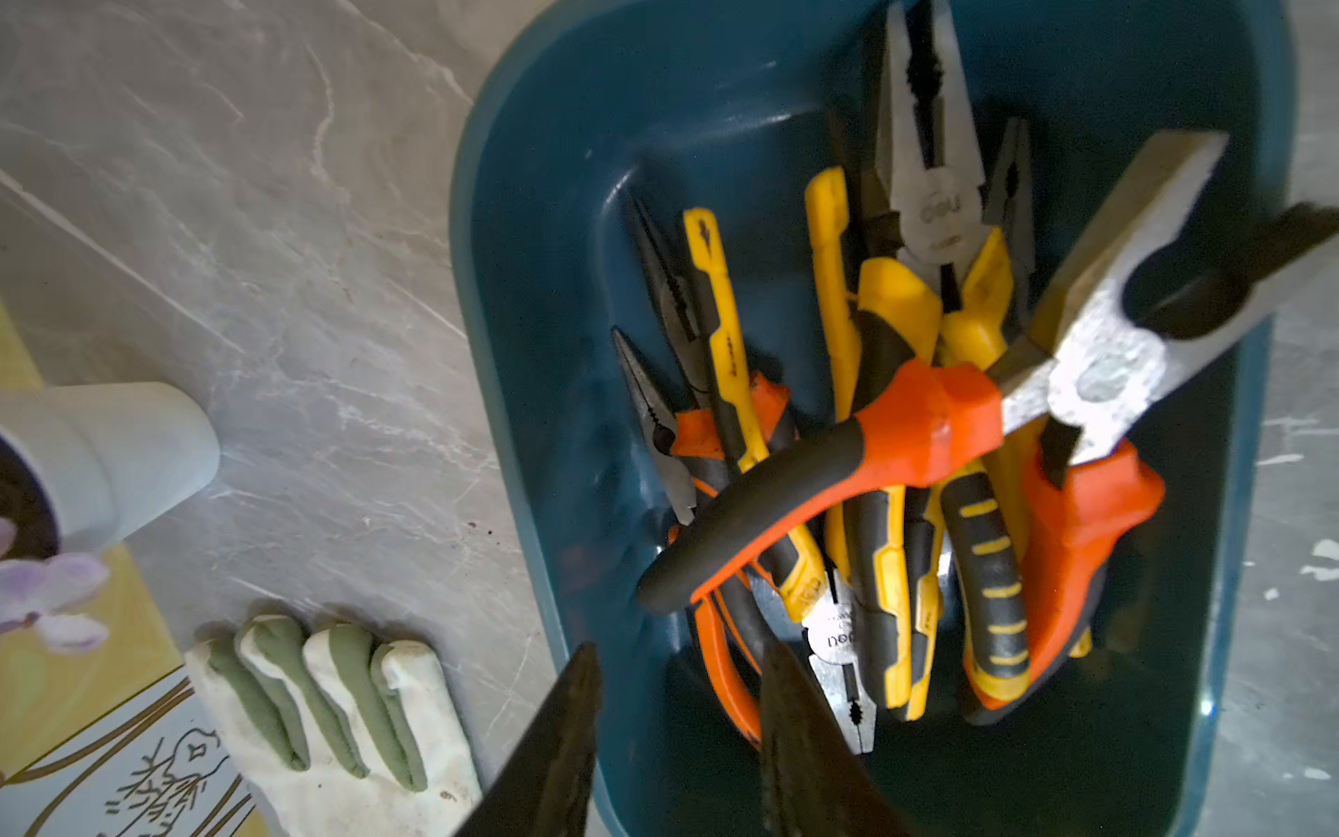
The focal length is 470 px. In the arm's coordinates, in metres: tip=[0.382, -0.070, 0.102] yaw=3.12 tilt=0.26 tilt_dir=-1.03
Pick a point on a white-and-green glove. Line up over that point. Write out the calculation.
White-and-green glove: at (341, 734)
Going straight down, the gripper lands at: (688, 590)
Gap right in the image ≈ -0.185 m
Gap up in the image ≈ -0.138 m
Image right, in the arm's axes = (cos(yaw), sin(yaw)) = (cos(3.12), sin(3.12)) = (-1.000, 0.022)
Image up, in the arm's axes = (-sin(yaw), cos(yaw)) = (-0.022, -1.000)
Move = gap right × image right + gap up × image up = -0.185 × (-1.000, 0.022) + (-0.138) × (-0.022, -1.000) = (0.188, 0.134) m
Goal = tip + move = (0.382, -0.070) + (0.188, 0.134) = (0.570, 0.064) m
Length of the move = √(0.188² + 0.134²) = 0.231 m
Already lined up (within 0.02 m)? 0.231 ≥ 0.02, so no
